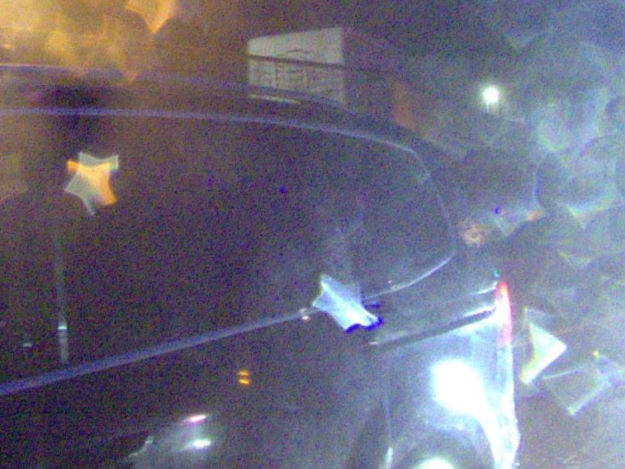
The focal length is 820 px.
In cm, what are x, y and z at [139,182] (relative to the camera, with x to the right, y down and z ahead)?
(-41, -12, 192)

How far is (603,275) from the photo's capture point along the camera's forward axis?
38.7ft

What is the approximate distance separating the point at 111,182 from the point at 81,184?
0.23ft

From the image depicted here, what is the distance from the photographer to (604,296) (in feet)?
32.8

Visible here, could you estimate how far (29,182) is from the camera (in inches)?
63.5

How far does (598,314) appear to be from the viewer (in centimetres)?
948

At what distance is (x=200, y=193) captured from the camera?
212cm

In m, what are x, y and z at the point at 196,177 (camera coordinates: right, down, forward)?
(-0.28, -0.13, 1.93)

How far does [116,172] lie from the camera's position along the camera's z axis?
69.7 inches

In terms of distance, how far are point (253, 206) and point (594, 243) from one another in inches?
609

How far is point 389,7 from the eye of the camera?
7470cm

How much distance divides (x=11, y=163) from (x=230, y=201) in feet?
2.64

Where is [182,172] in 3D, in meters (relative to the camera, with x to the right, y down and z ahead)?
(-0.31, -0.14, 1.93)

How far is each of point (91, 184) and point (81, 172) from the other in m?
0.07

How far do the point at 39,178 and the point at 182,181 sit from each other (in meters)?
0.42

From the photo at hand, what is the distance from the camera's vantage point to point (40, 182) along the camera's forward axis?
1635 mm

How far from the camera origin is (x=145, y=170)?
1.93 m
